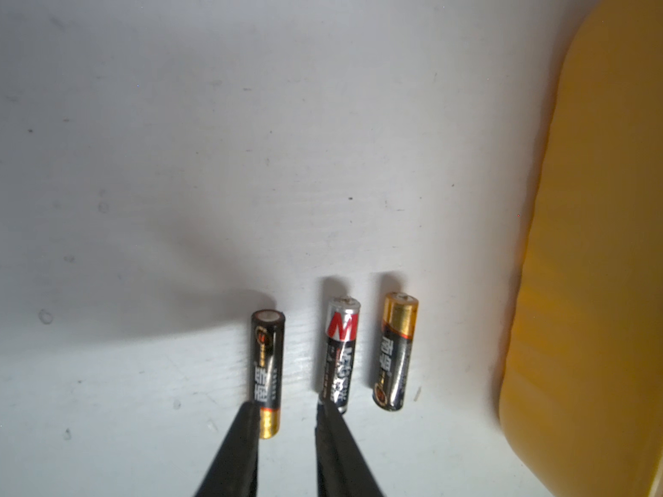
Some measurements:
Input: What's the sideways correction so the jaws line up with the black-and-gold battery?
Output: 0.9 cm left
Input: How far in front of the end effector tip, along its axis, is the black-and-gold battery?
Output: 1.9 cm
